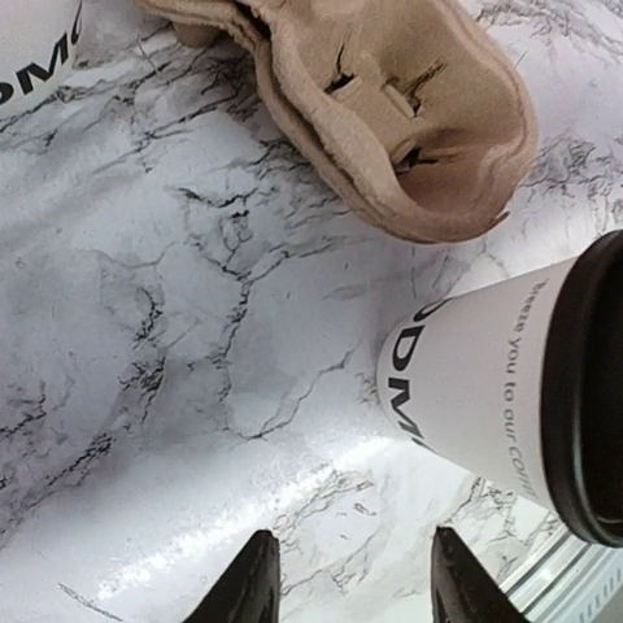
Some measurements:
If you guide a person facing the camera toward the cup by clock directions, with 12 straight ahead, is it closer to 9 o'clock or 3 o'clock?
=> 9 o'clock
With pixel columns counted from the left edge, is the cup's column minus the centre column negative or positive?
=> Positive
